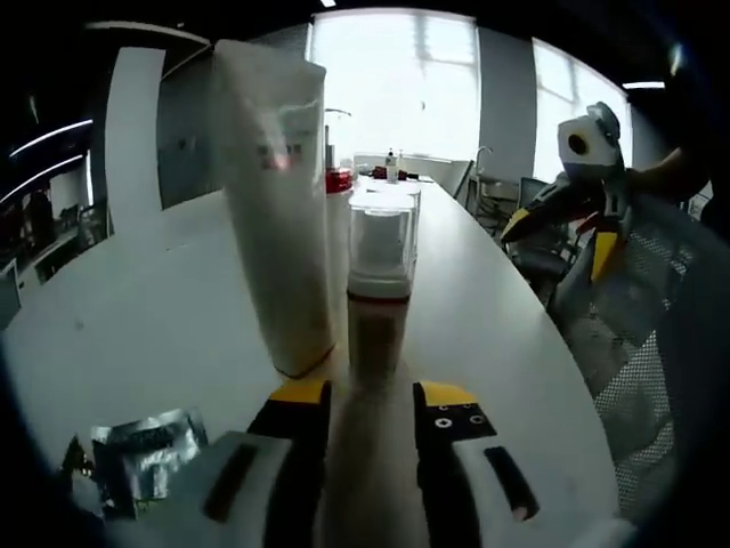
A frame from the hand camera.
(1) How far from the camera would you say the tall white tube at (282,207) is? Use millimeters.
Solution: 81 mm
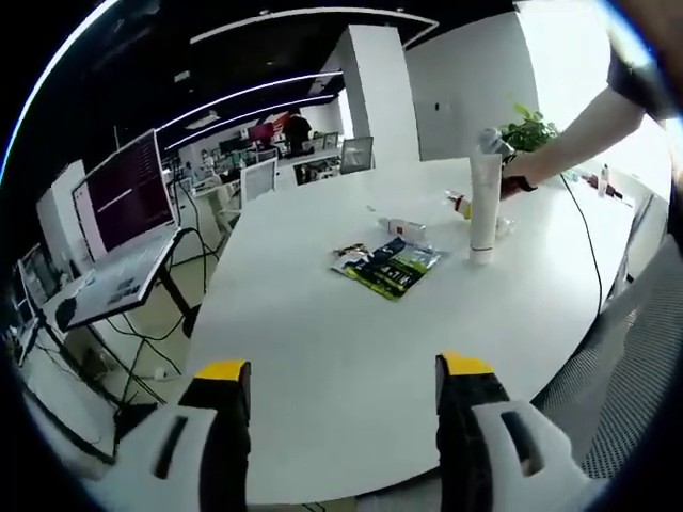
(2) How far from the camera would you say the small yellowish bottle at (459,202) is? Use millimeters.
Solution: 445 mm
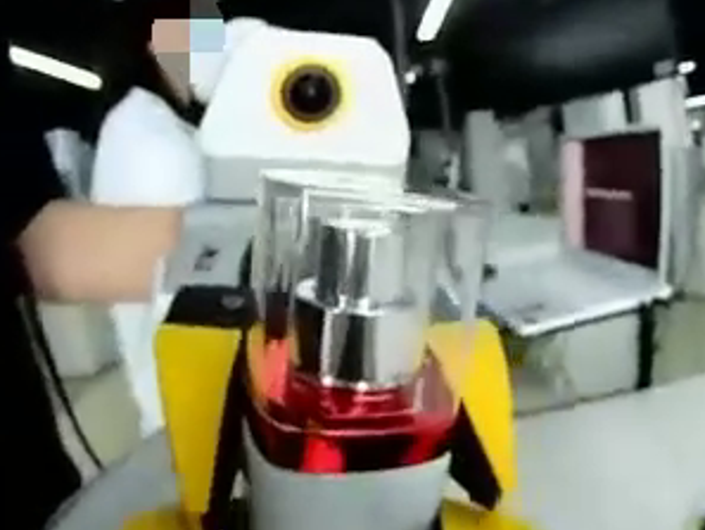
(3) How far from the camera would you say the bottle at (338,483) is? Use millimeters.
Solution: 79 mm
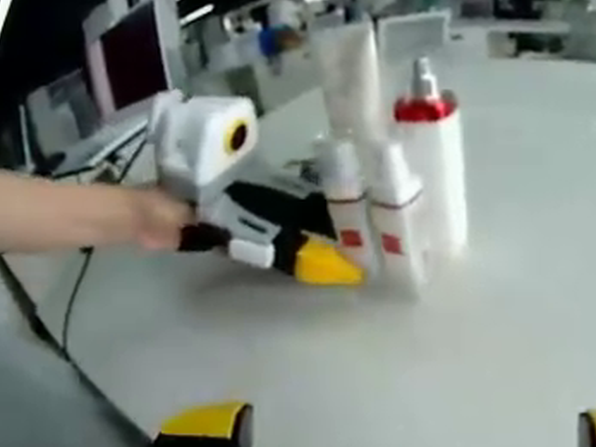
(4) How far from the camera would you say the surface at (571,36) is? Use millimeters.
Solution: 1511 mm
